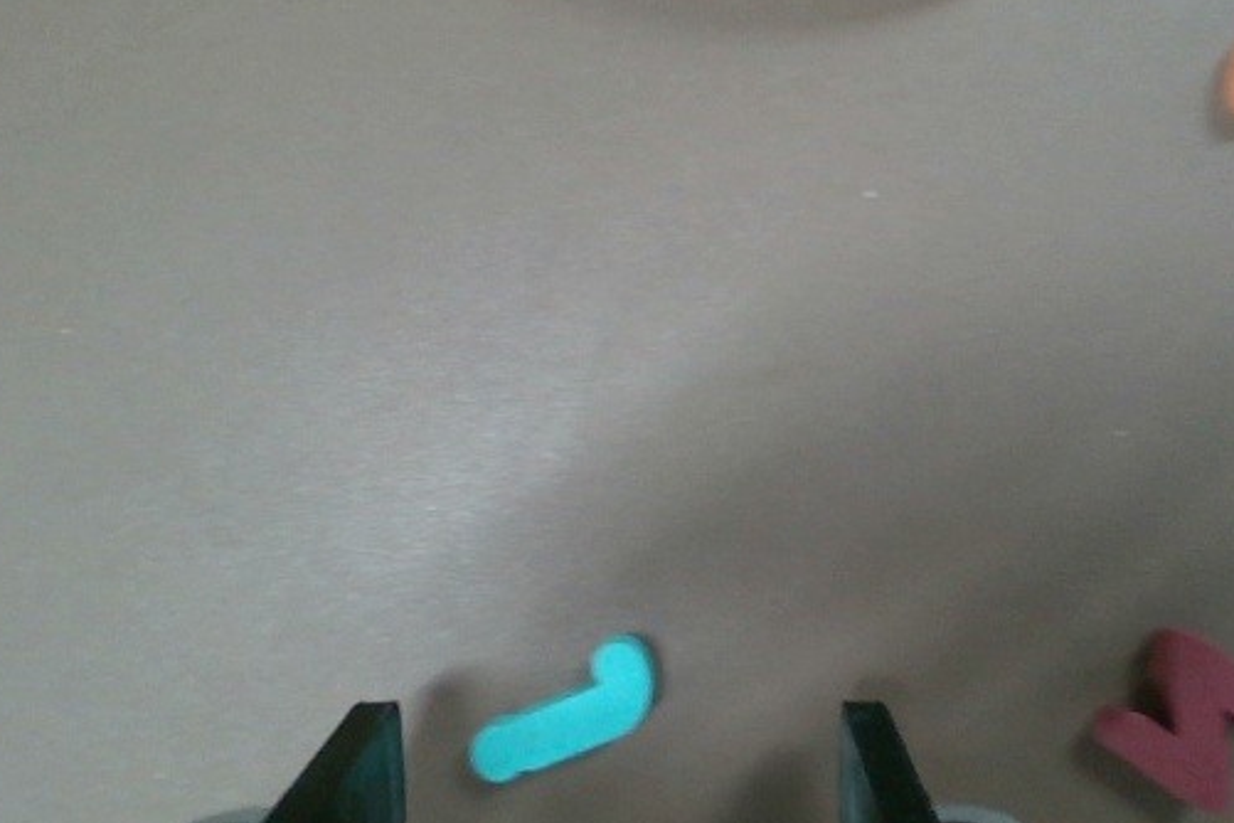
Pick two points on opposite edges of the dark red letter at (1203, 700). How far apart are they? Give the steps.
Actual size: about 2.5 cm
Edge pixels: (1151, 779), (1233, 656)
Size in pixels = sqrt((1233 - 1151)^2 + (779 - 656)^2) = 148 px
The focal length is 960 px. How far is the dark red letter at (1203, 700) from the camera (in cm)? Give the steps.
Distance = focal length * actual size / size in pixels = 960 * 2.5 / 148 = 16.2 cm
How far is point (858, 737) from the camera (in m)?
0.139
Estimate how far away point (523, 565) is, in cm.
17.1
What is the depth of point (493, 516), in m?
0.172
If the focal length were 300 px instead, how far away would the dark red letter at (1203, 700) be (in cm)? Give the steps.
Distance = focal length * actual size / size in pixels = 300 * 2.5 / 148 = 5.1 cm
